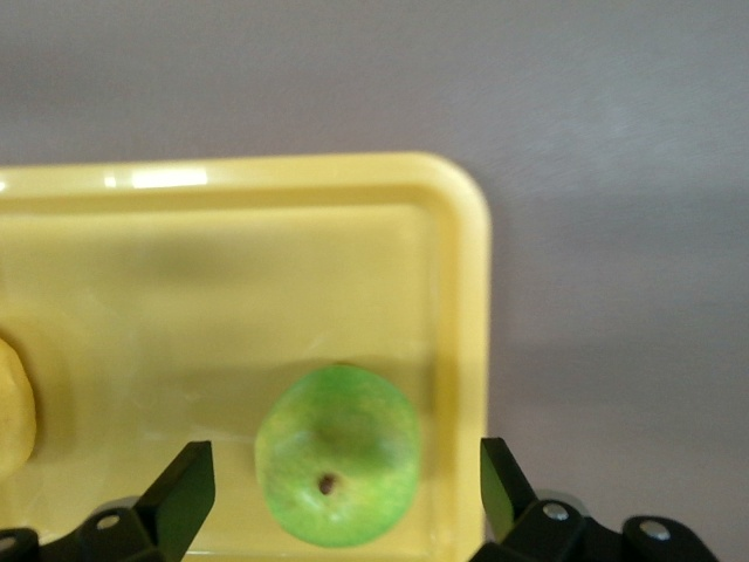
Up or down, and how much, to bring the fingers in line with the tray near (172, 292) in the wrist camera picture?
A) down 43 mm B) up 43 mm
Answer:
B
Looking at the image, how far left or right of the fingertips is the round green apple near (336, 444)? Measure in millimetres.
Answer:
left 7 mm
In the approach direction, what's the distance between the fingertips and the round green apple near (336, 444)?
A) 33 mm B) 62 mm
Answer:
A
how far forward along the approach axis is the tray near (172, 292) relative to the finger tips
A) 196 mm B) 99 mm
Answer:
B
Left of the end effector or right of it, where's the tray near (172, 292)?
A) left B) right
Answer:
A
